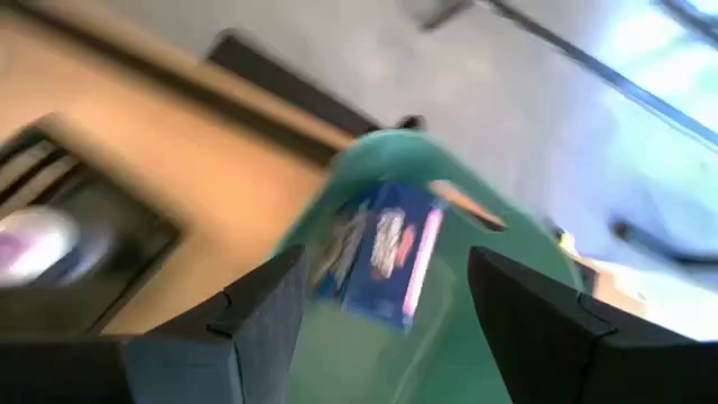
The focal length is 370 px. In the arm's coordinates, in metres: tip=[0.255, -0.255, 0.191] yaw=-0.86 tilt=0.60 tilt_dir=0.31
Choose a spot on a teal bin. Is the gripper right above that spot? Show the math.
Teal bin: at (362, 363)
Where the gripper would land: (323, 266)
Error right in the image ≈ 0.048 m
Error up in the image ≈ -0.077 m
Image right, in the arm's axes = (cos(yaw), sin(yaw)) = (cos(-0.86), sin(-0.86)) = (0.652, -0.758)
Image up, in the arm's axes = (-sin(yaw), cos(yaw)) = (0.758, 0.652)
Move = error right × image right + error up × image up = 0.048 × (0.652, -0.758) + (-0.077) × (0.758, 0.652) = (-0.027, -0.087) m
New position = tip + move = (0.255, -0.255) + (-0.027, -0.087) = (0.228, -0.342) m
Distance to move = √((-0.027)² + (-0.087)²) = 0.091 m
Lined up (within 0.02 m)? 0.091 ≥ 0.02, so no
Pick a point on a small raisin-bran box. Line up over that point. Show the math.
Small raisin-bran box: at (370, 274)
Where the gripper would land: (323, 266)
Error right in the image ≈ 0.016 m
Error up in the image ≈ -0.004 m
Image right, in the arm's axes = (cos(yaw), sin(yaw)) = (cos(-0.86), sin(-0.86)) = (0.652, -0.758)
Image up, in the arm's axes = (-sin(yaw), cos(yaw)) = (0.758, 0.652)
Move = error right × image right + error up × image up = 0.016 × (0.652, -0.758) + (-0.004) × (0.758, 0.652) = (0.007, -0.015) m
New position = tip + move = (0.255, -0.255) + (0.007, -0.015) = (0.262, -0.270) m
Distance to move = √(0.007² + (-0.015)²) = 0.017 m
Lined up before the move (within 0.02 m)? 0.017 < 0.02, so yes
